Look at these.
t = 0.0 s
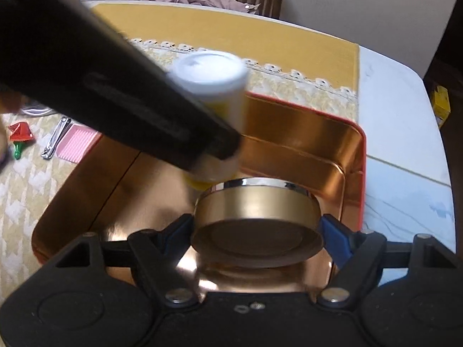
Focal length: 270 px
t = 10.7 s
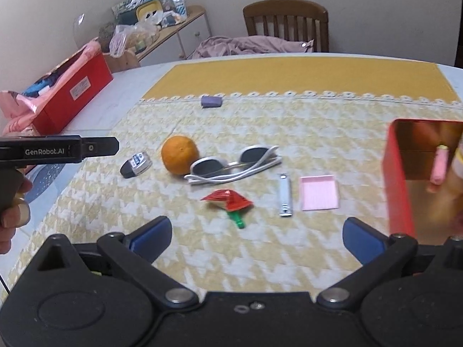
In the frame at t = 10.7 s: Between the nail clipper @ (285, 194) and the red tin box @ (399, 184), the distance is 13.3 cm.
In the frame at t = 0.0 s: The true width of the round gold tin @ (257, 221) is 6.0 cm.
